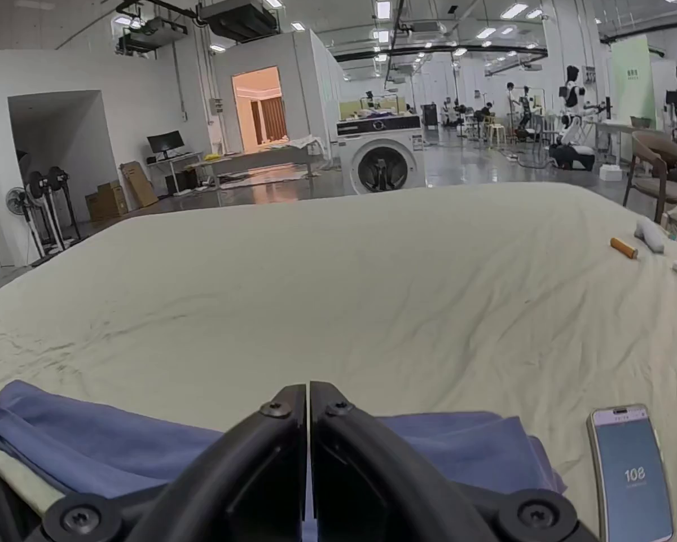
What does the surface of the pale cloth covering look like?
It is a plain pale cloth with wrinkles and creases across it.
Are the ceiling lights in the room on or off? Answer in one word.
On
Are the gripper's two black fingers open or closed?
Closed, or nearly so
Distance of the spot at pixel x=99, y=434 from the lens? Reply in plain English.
It's about 0.27 metres away.
